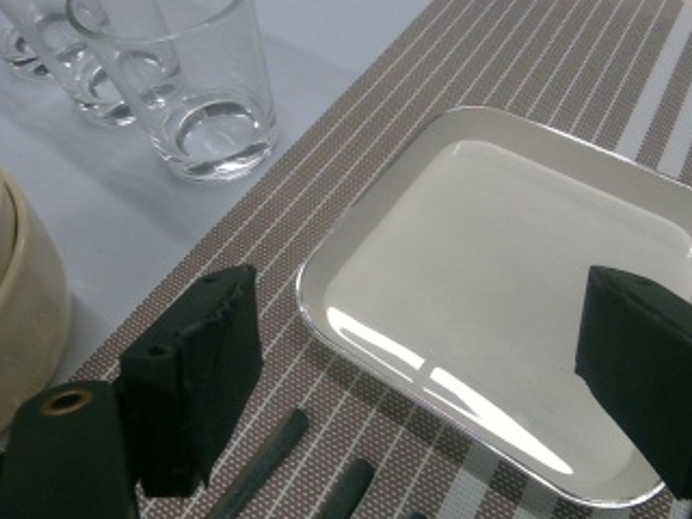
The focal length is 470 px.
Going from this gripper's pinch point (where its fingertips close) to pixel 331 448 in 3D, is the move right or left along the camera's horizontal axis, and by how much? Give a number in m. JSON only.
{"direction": "left", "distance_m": 0.021}

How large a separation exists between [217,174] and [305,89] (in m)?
0.08

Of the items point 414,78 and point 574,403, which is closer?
point 574,403

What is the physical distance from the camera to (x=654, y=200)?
213mm

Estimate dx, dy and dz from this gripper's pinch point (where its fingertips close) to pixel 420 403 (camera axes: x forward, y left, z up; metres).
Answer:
(0.058, -0.011, -0.046)

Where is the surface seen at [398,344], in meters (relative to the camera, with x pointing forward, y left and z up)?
(0.194, -0.022, -0.035)

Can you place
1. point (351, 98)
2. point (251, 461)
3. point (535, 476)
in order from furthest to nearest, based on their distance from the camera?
point (351, 98) → point (251, 461) → point (535, 476)

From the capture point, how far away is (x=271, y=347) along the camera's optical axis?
0.20 meters

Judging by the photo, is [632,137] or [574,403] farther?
[632,137]

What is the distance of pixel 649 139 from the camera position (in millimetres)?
243

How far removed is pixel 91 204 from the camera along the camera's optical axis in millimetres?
250

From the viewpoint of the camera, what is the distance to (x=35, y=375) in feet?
0.57

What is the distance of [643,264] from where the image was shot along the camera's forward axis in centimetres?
20.3

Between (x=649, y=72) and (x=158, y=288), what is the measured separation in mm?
301

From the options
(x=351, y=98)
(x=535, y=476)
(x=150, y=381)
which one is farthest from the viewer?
(x=351, y=98)

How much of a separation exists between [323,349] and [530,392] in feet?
0.28

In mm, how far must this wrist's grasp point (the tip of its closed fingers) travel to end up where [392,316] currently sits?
91

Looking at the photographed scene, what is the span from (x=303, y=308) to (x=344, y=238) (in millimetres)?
41

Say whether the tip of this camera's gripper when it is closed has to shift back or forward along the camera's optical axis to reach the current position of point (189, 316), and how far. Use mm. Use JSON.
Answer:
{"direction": "back", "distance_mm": 35}

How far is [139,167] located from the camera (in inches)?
10.29

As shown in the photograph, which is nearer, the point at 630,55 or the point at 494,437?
the point at 494,437

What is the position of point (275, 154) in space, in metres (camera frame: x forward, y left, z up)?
(0.258, 0.038, 0.057)

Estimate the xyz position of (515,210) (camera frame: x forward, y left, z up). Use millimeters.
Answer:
(225, -83, 24)

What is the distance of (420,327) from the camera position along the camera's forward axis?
197 mm

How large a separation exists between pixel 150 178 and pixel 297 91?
0.10 metres

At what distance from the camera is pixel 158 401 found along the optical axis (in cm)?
6.7

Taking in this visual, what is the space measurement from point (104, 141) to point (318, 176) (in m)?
0.13
